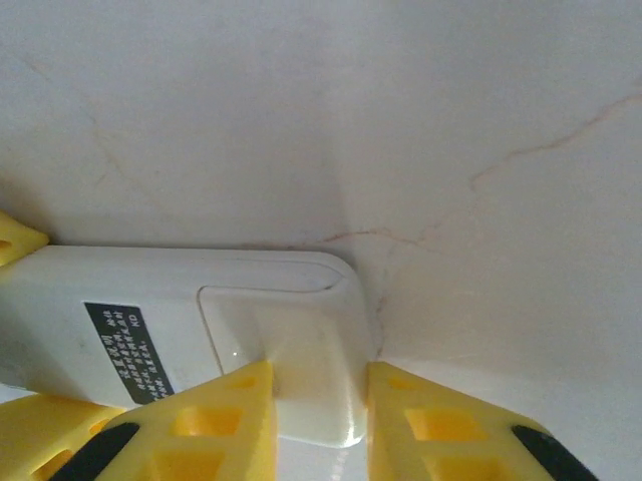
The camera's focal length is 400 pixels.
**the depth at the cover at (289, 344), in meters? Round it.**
about 0.09 m

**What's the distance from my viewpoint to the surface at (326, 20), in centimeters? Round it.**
about 7 cm

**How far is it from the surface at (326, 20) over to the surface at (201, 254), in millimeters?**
about 59 mm

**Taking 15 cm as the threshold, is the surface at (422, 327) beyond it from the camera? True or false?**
false

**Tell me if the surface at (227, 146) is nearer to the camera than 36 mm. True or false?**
false

